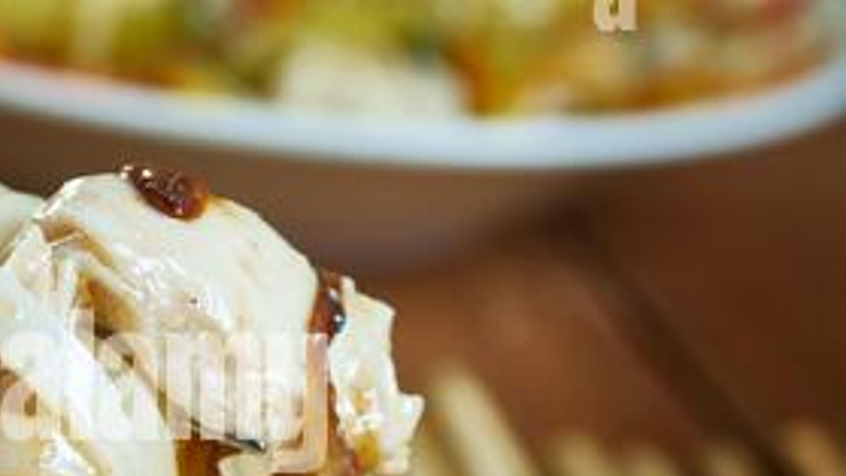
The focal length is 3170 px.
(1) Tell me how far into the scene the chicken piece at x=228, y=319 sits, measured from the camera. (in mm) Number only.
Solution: 317
